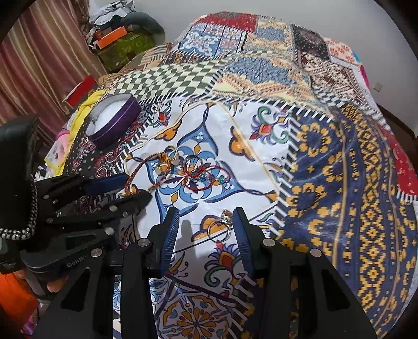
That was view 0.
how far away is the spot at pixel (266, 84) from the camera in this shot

roughly 7.8 inches

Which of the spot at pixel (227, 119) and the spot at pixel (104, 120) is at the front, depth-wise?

the spot at pixel (227, 119)

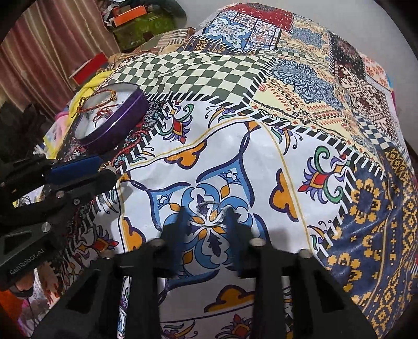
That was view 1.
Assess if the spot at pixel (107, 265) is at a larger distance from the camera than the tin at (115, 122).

nope

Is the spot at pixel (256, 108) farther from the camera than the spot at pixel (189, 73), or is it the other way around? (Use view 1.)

the spot at pixel (189, 73)

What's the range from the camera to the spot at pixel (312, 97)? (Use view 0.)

roughly 8.1 inches

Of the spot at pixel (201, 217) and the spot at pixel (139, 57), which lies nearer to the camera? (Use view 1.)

the spot at pixel (201, 217)

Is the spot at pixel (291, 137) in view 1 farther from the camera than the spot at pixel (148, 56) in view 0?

nope

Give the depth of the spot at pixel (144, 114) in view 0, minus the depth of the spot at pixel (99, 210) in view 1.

4.3 inches

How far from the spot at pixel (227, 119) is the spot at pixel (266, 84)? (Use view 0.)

roughly 4.0 inches

